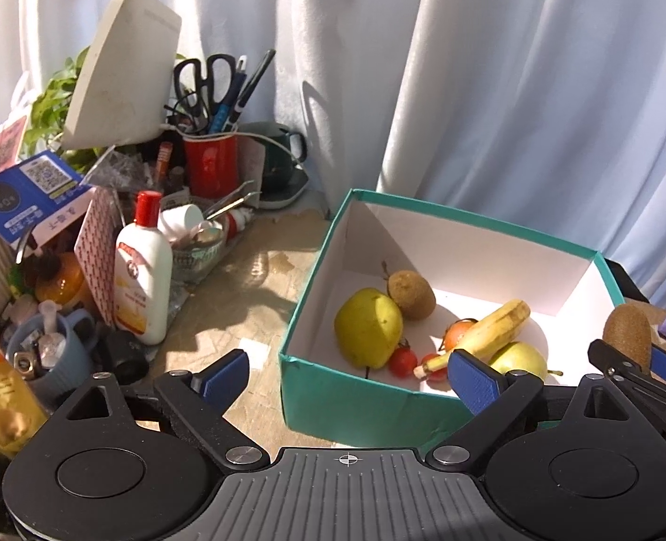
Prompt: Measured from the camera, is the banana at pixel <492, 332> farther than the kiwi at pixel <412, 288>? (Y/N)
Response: N

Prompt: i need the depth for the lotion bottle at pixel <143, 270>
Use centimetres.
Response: Approximately 29.7 cm

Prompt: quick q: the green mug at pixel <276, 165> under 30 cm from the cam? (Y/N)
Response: N

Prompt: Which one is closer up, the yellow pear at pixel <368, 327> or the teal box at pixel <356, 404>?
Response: The teal box

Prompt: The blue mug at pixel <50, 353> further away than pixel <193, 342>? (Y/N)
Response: N

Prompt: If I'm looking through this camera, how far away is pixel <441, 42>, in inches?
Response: Approximately 13.2 in

